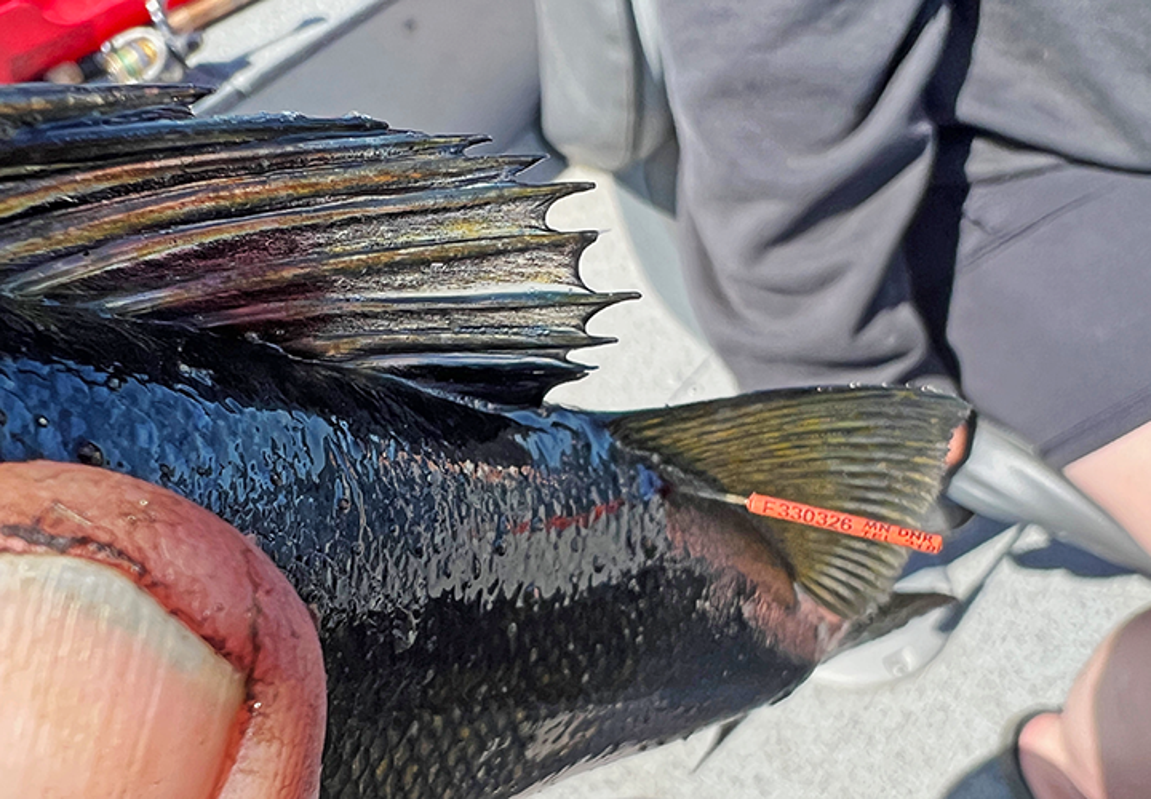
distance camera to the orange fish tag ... 16 centimeters.
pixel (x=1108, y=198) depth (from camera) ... 18 centimeters.
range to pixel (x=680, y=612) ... 15 centimeters.
